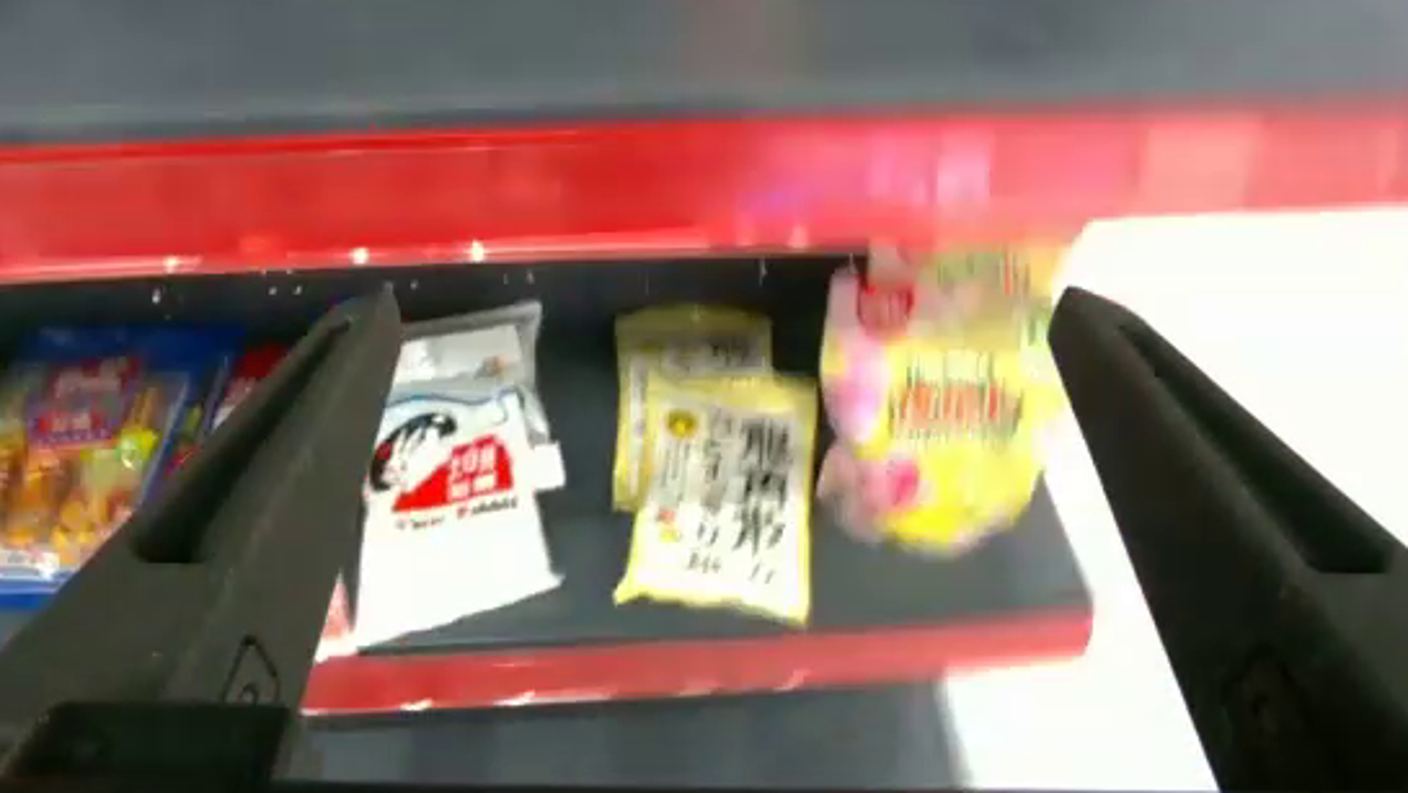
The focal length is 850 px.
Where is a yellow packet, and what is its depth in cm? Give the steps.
Location: (719, 535)
Endpoints: (649, 484), (811, 503)
Apparent size = sqrt((811 - 649)^2 + (503 - 484)^2) = 163 px
True size ≈ 11.9 cm
Depth = focal length * true size / apparent size = 850 * 11.9 / 163 = 62.1 cm
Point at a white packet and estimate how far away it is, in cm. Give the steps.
Location: (455, 551)
Endpoints: (411, 385), (457, 618)
Apparent size = sqrt((457 - 411)^2 + (618 - 385)^2) = 237 px
True size ≈ 17.6 cm
Depth = focal length * true size / apparent size = 850 * 17.6 / 237 = 63.1 cm
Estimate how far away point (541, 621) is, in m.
0.580
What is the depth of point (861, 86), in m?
0.261
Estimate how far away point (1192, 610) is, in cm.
9.2
